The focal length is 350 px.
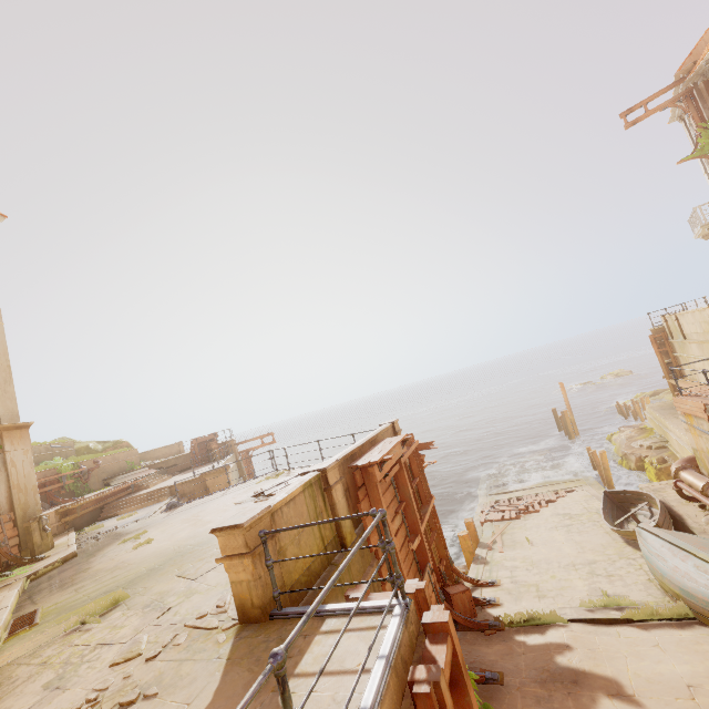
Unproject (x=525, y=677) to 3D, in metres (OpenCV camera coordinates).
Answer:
(3.23, 6.10, 6.70)

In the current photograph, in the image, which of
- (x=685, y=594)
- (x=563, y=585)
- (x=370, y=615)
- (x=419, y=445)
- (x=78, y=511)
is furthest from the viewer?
(x=78, y=511)

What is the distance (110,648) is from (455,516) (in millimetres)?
23547

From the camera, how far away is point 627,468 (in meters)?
22.2

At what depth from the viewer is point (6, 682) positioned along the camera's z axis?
4.60 m

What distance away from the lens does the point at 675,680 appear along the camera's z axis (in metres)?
5.98

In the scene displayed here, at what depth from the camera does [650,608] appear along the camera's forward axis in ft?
25.1

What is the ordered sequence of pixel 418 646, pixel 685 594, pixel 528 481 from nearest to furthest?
pixel 418 646 → pixel 685 594 → pixel 528 481

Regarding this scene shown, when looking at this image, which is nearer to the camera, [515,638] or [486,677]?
[486,677]

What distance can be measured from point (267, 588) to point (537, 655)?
21.2 ft

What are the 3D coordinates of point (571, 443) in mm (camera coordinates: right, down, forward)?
(19273, 7936, 31547)

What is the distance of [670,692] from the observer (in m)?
5.80

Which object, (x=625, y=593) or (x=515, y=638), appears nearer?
(x=515, y=638)

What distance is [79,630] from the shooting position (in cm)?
552

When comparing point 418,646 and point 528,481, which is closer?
point 418,646

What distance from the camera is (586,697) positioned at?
605cm

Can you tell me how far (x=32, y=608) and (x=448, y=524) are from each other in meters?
21.6

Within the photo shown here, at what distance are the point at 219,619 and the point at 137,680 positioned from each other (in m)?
0.99

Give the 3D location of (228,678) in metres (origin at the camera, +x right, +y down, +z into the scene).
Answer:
(-1.23, 3.17, 3.47)

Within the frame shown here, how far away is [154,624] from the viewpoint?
5.01m

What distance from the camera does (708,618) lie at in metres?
7.00

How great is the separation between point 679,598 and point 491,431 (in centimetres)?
4456

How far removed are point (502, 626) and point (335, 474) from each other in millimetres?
5849
